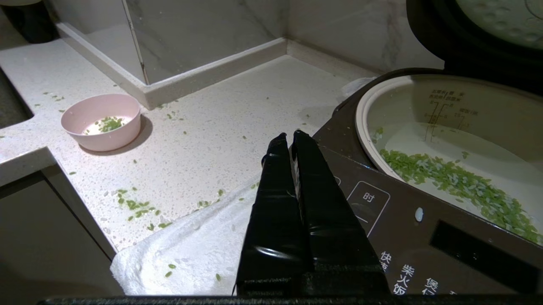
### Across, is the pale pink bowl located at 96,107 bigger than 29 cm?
no

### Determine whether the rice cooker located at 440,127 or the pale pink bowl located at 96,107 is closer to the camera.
the rice cooker

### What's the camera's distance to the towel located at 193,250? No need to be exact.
32 cm

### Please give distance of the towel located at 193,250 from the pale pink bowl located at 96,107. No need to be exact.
34 cm

